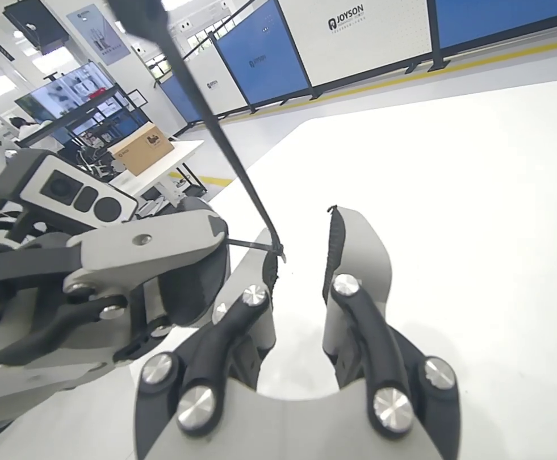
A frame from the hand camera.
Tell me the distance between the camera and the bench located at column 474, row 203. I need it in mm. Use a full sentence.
In camera coordinates, the bench located at column 474, row 203 has a depth of 231 mm.
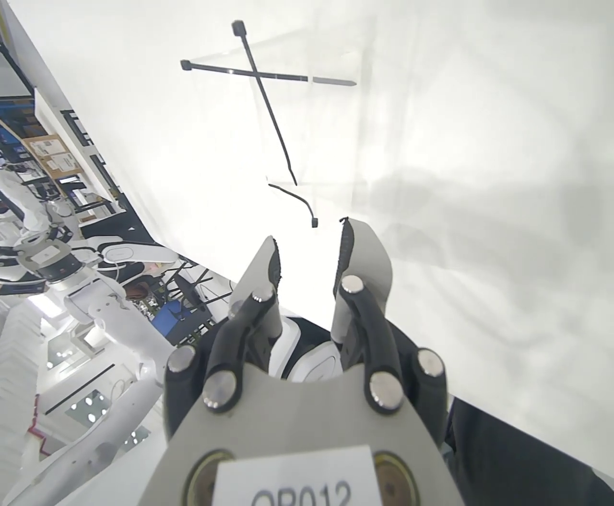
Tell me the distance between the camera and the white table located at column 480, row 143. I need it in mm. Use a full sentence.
In camera coordinates, the white table located at column 480, row 143 has a depth of 98 mm.
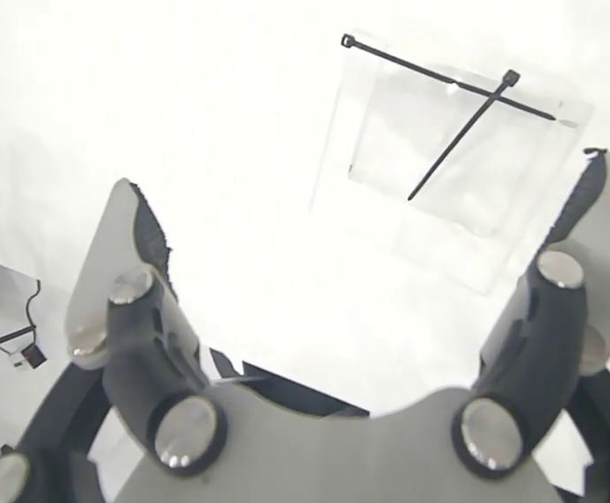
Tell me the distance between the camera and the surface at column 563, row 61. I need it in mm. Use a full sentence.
In camera coordinates, the surface at column 563, row 61 has a depth of 141 mm.
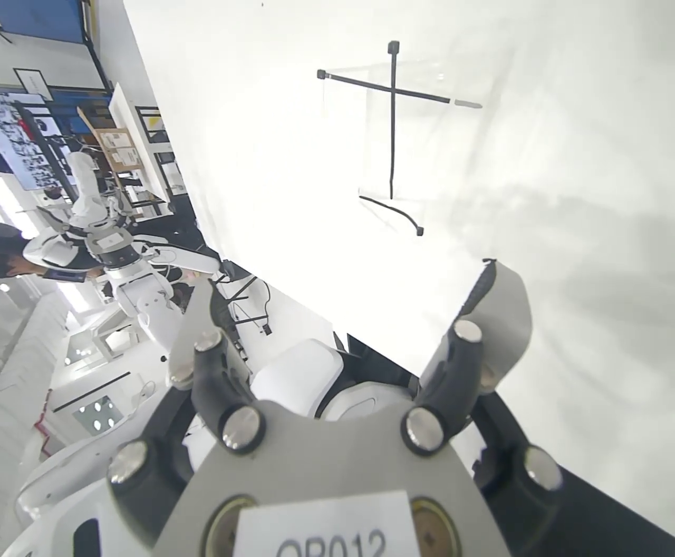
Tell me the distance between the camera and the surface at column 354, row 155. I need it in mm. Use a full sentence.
In camera coordinates, the surface at column 354, row 155 has a depth of 214 mm.
